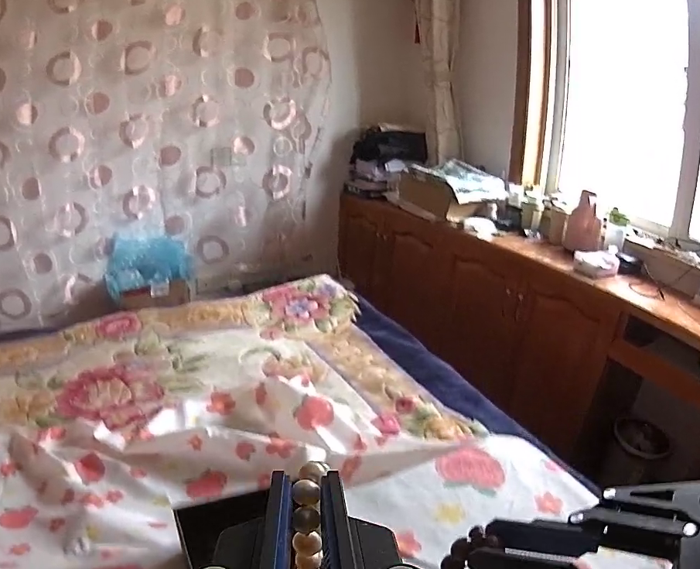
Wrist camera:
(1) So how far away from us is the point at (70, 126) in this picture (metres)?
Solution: Roughly 1.625 m.
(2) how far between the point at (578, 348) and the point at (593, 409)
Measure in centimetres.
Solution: Straight line: 20.8 cm.
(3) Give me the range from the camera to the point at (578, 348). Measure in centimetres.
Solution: Somewhere near 138.1 cm.
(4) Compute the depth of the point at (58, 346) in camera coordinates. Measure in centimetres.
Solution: Depth: 115.9 cm.
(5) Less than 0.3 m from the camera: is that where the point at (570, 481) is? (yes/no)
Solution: No
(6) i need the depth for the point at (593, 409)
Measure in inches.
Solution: It's roughly 53.9 in from the lens.
